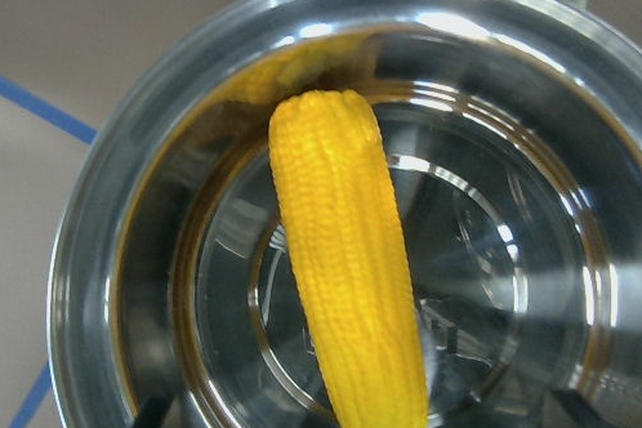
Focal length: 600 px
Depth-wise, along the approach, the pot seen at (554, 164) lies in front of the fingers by 9.8 cm.
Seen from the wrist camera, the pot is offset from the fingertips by 9.1 cm right.
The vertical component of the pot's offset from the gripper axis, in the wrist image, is 5.9 cm up.
